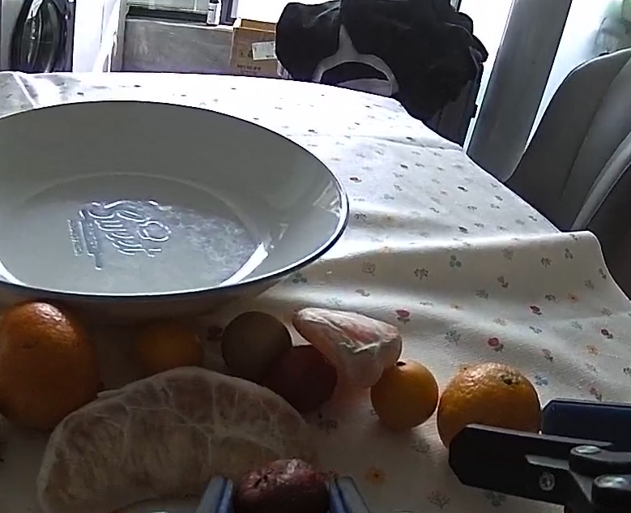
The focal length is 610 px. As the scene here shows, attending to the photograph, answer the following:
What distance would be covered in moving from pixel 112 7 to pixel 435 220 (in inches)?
97.07

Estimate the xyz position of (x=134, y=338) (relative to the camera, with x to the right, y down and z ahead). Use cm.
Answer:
(-6.4, 2.8, 20.5)

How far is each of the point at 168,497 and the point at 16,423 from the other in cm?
5.4

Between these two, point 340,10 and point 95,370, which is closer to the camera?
point 95,370

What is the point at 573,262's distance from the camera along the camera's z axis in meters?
0.348

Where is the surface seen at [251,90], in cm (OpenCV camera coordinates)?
(-5.7, -15.5, 54.3)

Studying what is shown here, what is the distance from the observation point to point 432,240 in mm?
346

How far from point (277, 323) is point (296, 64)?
1116 millimetres

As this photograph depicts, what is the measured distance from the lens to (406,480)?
0.194 m

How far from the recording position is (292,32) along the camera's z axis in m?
1.222

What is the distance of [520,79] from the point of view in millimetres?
1258

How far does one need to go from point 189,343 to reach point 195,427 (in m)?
0.036

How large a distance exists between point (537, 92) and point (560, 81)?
6.7 centimetres

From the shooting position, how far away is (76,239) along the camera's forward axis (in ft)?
0.877

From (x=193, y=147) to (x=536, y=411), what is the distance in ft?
0.772

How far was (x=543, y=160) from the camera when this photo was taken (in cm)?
122.7

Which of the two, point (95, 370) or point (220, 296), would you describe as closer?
point (95, 370)

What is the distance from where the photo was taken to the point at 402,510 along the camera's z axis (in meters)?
0.183

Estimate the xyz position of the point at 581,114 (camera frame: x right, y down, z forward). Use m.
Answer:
(0.552, -0.310, 1.149)

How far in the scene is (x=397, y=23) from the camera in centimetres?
116.3

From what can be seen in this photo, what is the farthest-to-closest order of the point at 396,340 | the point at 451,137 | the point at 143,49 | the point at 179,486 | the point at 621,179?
the point at 143,49, the point at 451,137, the point at 621,179, the point at 396,340, the point at 179,486

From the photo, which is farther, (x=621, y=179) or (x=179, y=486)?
(x=621, y=179)

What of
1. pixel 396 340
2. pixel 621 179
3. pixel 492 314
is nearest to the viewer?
pixel 396 340
